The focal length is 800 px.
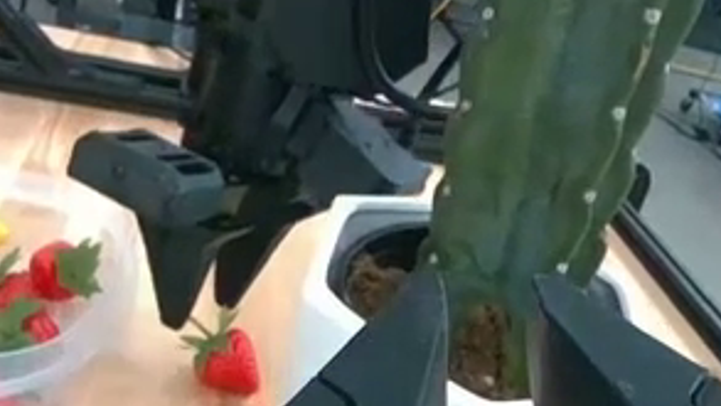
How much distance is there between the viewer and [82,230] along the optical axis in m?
0.456

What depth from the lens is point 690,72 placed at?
15.845ft

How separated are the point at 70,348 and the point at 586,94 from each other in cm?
25.2

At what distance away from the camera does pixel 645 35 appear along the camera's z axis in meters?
0.195

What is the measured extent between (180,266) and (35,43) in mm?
389

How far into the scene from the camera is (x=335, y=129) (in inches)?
13.73

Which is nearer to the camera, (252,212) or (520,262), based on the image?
(520,262)

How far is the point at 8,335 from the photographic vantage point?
1.194ft

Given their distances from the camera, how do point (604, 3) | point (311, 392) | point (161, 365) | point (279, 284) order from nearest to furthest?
point (311, 392)
point (604, 3)
point (161, 365)
point (279, 284)

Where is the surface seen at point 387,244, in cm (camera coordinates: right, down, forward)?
(1.1, 1.6, 31.2)

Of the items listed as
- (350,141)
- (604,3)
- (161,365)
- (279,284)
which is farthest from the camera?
(279,284)

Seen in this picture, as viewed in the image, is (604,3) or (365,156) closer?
(604,3)

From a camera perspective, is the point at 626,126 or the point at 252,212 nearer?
the point at 626,126

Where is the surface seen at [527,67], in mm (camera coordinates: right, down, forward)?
(45, -36, 211)

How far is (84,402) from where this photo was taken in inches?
15.49

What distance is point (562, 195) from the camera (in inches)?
8.80

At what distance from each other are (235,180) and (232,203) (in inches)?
0.47

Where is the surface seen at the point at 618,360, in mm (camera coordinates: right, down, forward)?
(26, 16, 79)

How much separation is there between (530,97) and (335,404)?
15.9 centimetres

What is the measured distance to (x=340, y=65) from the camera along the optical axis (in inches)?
12.56

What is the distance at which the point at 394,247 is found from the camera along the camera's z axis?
0.312 m

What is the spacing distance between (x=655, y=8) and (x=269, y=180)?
21.2 cm

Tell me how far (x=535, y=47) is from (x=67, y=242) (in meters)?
0.325
